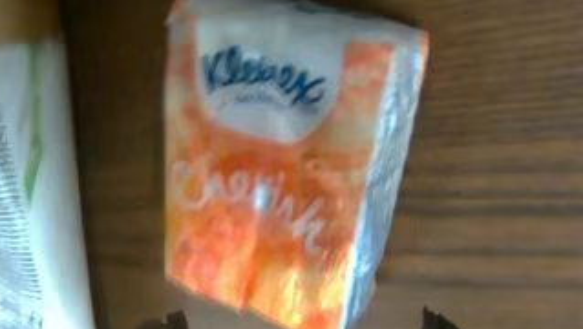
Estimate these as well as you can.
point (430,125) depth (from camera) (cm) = 13.9
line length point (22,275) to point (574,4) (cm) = 15.6
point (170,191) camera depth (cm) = 14.4
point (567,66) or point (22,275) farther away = point (22,275)
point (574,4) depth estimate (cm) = 11.7
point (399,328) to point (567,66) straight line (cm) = 8.1
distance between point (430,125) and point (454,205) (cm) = 2.1
